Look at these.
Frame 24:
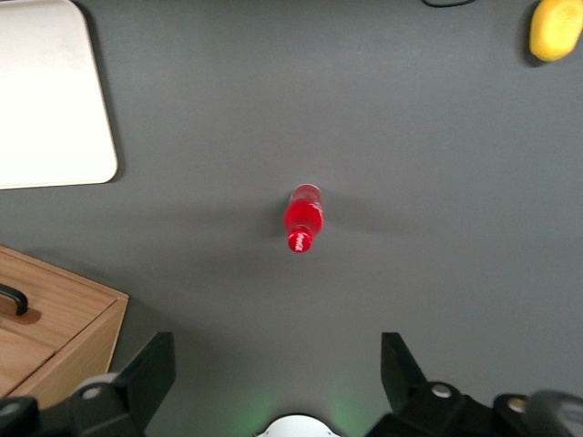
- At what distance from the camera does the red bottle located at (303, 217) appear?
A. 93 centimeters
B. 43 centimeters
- B. 43 centimeters
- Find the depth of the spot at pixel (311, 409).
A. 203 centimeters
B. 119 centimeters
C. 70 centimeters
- C. 70 centimeters
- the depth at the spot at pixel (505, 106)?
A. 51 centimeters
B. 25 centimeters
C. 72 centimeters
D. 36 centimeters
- A. 51 centimeters
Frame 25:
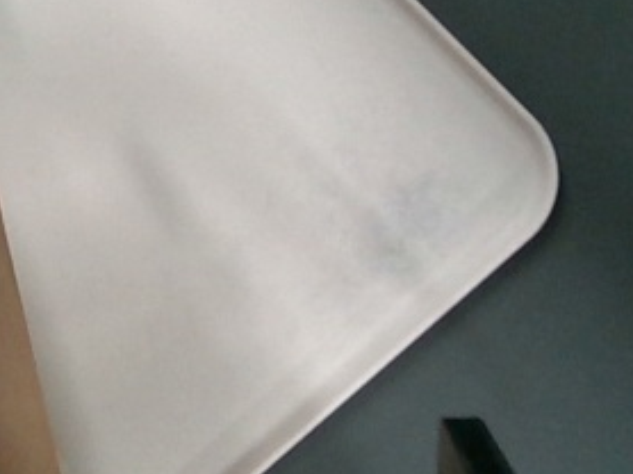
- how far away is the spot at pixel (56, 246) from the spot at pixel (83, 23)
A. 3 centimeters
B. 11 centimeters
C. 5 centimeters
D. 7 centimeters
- B. 11 centimeters
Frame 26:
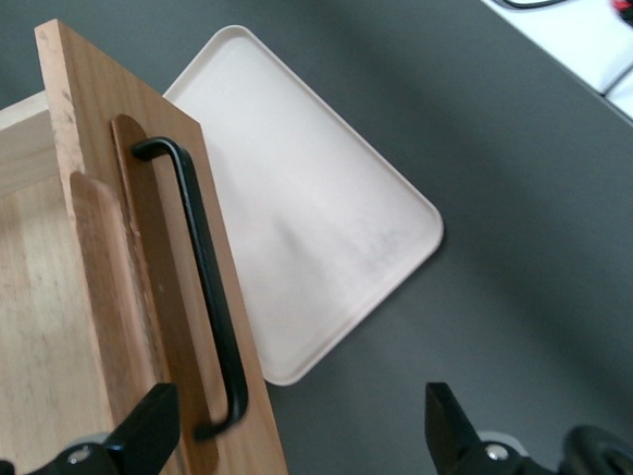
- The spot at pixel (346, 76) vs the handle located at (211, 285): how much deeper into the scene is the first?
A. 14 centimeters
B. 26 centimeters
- B. 26 centimeters
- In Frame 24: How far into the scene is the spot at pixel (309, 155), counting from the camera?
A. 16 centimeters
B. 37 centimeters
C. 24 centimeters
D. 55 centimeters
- D. 55 centimeters
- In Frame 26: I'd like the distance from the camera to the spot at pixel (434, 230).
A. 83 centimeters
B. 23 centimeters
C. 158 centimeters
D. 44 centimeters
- D. 44 centimeters
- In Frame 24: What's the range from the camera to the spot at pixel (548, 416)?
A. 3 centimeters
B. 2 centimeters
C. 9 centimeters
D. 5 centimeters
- C. 9 centimeters
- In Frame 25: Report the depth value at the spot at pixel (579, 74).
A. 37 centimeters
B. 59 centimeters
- A. 37 centimeters
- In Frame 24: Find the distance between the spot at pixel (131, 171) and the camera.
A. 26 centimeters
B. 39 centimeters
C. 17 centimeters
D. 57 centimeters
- D. 57 centimeters
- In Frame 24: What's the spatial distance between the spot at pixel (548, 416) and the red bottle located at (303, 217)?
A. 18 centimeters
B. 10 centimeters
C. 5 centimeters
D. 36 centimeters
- D. 36 centimeters
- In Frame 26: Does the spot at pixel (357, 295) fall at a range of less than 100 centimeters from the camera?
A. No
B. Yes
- B. Yes
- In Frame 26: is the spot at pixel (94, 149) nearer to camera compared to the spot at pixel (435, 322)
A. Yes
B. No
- A. Yes
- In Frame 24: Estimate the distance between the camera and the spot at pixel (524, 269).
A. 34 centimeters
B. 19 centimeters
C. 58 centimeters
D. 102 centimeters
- C. 58 centimeters
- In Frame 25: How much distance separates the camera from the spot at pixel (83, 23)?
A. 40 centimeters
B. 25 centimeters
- A. 40 centimeters
